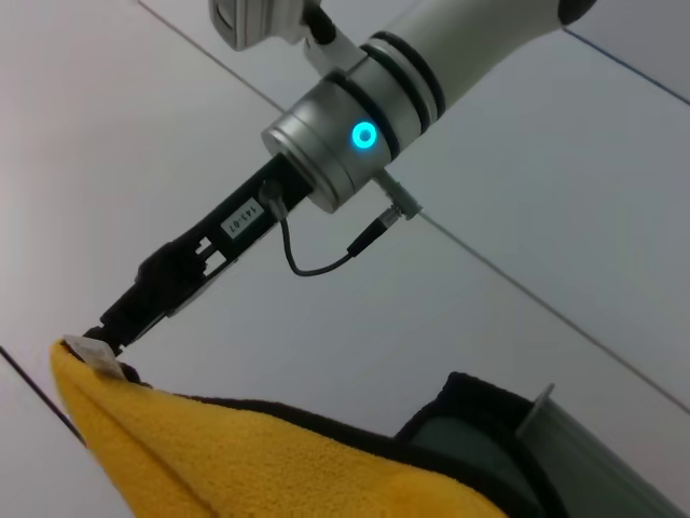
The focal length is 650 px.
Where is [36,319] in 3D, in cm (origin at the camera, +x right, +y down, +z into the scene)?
(-26.9, 5.2, 59.2)

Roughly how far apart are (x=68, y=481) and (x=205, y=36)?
50.6cm

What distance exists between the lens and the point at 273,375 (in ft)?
1.908

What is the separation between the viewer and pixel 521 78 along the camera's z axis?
2.586ft

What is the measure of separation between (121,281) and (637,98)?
0.622 m

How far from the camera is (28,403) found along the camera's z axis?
55.8cm

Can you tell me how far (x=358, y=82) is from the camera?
36.5 cm

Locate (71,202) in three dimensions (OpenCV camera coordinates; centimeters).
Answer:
(-26.2, -5.9, 65.2)

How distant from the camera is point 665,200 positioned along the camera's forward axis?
2.349 feet

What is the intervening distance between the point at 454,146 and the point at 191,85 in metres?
0.300

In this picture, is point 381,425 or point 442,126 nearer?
point 381,425

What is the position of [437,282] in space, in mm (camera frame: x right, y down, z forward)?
(97, 20, 639)

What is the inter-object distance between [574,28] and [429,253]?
39.2 cm

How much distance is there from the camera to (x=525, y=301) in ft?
2.089

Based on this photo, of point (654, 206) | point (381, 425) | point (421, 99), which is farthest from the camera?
point (654, 206)

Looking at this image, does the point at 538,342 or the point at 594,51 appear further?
the point at 594,51

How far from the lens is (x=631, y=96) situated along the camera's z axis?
2.589ft

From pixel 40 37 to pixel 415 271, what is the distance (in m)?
0.501

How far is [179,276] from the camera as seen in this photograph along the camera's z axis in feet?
1.199

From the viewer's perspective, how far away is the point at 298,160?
1.188 feet

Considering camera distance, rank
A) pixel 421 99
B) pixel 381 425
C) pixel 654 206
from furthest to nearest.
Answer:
pixel 654 206 → pixel 381 425 → pixel 421 99

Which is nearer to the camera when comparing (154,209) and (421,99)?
(421,99)

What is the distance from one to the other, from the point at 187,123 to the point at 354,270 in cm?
24.8
